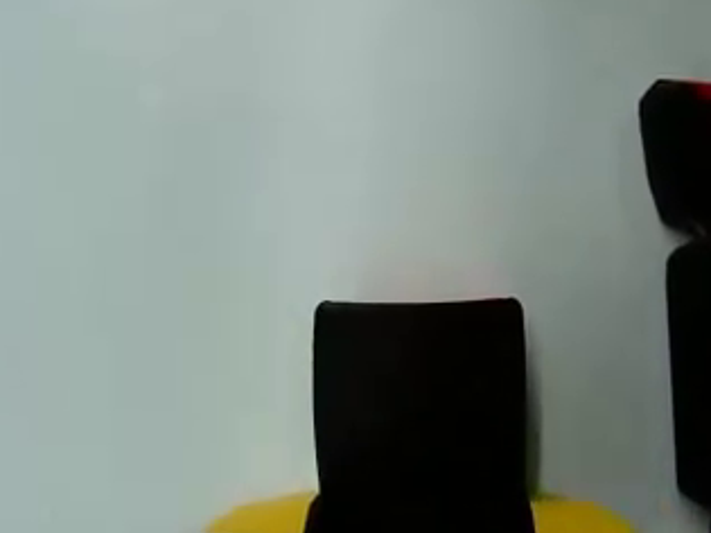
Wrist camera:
closer to camera: the surface at (384, 127) or the surface at (127, 105)?

The surface at (384, 127)

Tell me which of the surface at (299, 267) and the surface at (256, 68) is more distant from the lens.

The surface at (256, 68)

Work out how far the surface at (147, 109) is from the camera's viewpoint.

18.0 cm

Measure how far the surface at (549, 127) and the surface at (127, 105) are from each other.

17.1 cm

camera to the surface at (179, 509) distance pls

13.9 cm

Along the viewing direction, how far away is the surface at (549, 127)?

14.6 cm

